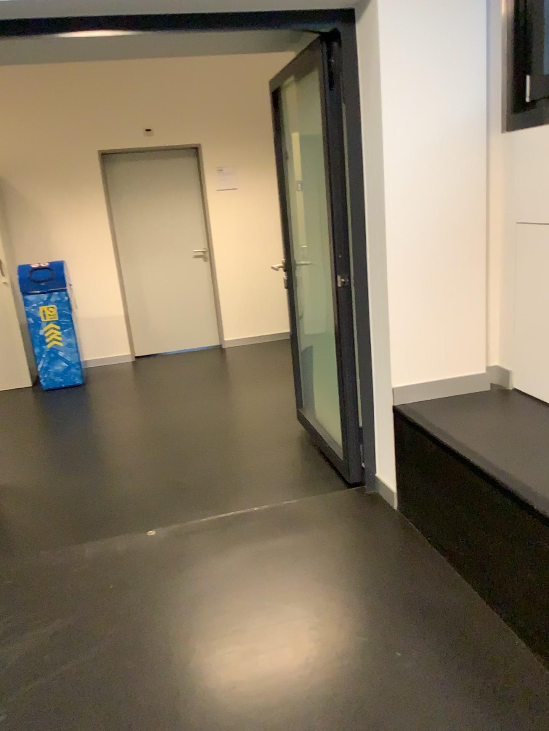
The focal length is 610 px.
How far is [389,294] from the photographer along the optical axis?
2.44 meters

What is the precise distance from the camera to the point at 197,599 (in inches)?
85.9

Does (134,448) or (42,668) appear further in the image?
(134,448)

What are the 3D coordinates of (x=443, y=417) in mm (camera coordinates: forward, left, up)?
(2375, -666, -233)

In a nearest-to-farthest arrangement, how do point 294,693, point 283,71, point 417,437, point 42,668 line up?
point 294,693 < point 42,668 < point 417,437 < point 283,71

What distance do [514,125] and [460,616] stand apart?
73.5 inches

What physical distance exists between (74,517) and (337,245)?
1798 mm

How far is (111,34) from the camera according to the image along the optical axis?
2088 mm

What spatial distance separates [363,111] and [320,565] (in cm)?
176

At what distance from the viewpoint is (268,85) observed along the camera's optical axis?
3.36 metres

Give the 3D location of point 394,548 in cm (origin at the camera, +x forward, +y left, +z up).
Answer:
(238, -48, -75)

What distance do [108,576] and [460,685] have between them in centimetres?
135

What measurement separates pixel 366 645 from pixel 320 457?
1.51 m

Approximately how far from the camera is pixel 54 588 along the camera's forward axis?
2330 mm

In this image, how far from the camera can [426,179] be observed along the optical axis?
236cm

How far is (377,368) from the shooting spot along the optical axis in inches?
103

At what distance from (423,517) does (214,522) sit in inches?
36.3

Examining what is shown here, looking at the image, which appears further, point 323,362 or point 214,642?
point 323,362

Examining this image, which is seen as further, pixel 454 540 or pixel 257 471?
pixel 257 471

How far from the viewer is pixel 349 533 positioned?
2520mm

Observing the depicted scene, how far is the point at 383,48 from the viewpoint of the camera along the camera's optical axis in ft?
7.25

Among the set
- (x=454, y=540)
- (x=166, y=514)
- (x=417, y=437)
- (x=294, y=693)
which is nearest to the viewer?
(x=294, y=693)

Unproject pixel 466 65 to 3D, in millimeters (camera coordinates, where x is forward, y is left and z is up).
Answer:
(2297, -731, 1108)
